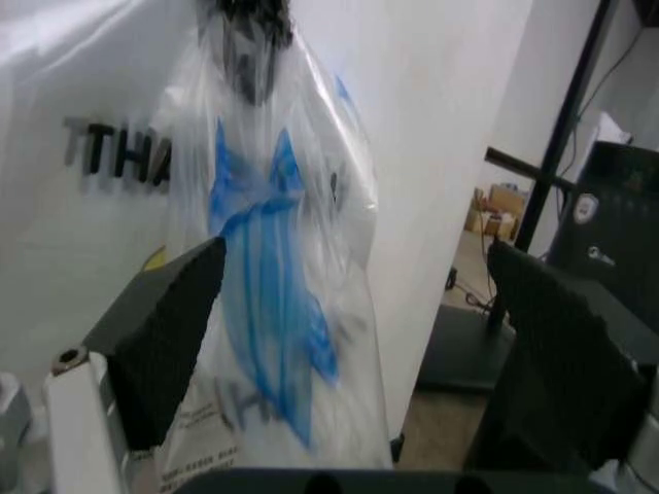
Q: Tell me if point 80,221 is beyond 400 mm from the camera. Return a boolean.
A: False
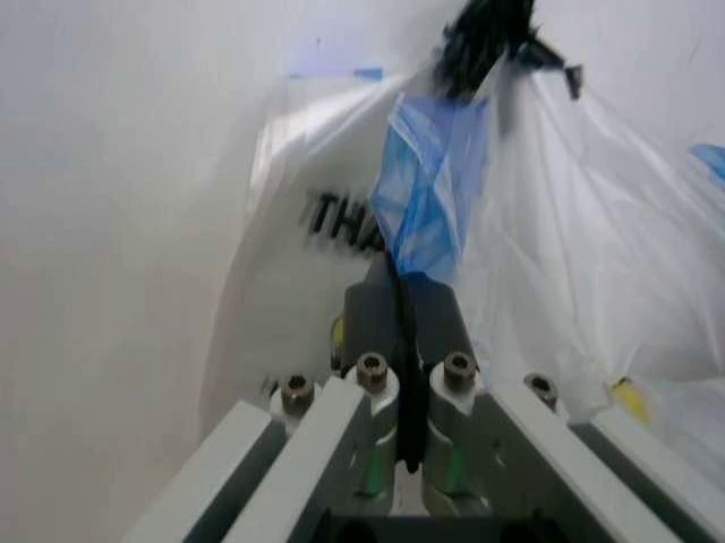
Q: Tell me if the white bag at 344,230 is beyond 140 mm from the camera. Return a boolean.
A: True
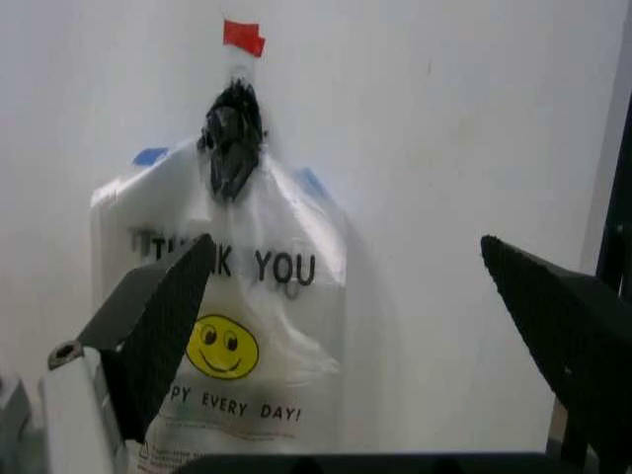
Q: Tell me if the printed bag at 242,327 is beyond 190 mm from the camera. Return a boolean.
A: True
